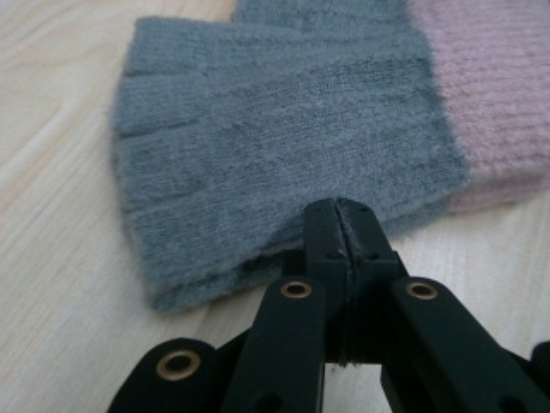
Prompt: What's the depth of the spot at (327, 262) in this frame (centimeters)? Leave out the unit.
Response: 7.3

Prompt: distance between the spot at (24, 300) and the spot at (518, 384) (centimeters)? Leave out the unit.
Response: 11.8

Prompt: need distance the spot at (334, 381) to the spot at (504, 55)
(in centimeters) Leave out the unit.
Response: 11.8

Prompt: Tell me the distance between the camera and the spot at (344, 81). (in centimeters) Leave out the unit.
Response: 12.3

Prompt: How far does the camera sit from the spot at (504, 55) (centimeters)? Leave out the unit.
Response: 11.9

Prompt: The spot at (291, 78) — depth (centimeters)? Leave out the unit.
Response: 12.6

Prompt: What's the distance from my viewpoint to the spot at (518, 384) (centimeters)? Leave out the unit.
Response: 4.6

Prompt: Let me know the depth of the spot at (334, 381). (in centimeters) Leave out the unit.
Response: 10.5

